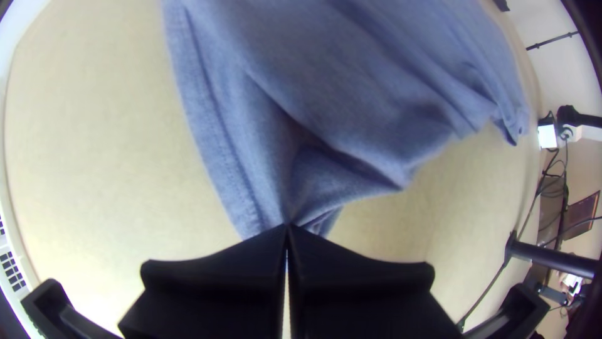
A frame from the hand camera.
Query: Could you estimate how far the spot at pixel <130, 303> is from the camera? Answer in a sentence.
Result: The spot at pixel <130, 303> sits 120 millimetres from the camera.
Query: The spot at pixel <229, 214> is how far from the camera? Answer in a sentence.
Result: The depth of the spot at pixel <229, 214> is 132 millimetres.
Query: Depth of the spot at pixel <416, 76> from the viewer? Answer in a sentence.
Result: Seen from the camera, the spot at pixel <416, 76> lies at a depth of 147 millimetres.
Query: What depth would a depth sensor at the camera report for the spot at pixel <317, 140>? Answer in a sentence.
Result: The camera is separated from the spot at pixel <317, 140> by 141 millimetres.
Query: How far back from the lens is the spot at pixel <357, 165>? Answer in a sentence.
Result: Relative to the camera, the spot at pixel <357, 165> sits at a depth of 144 millimetres.
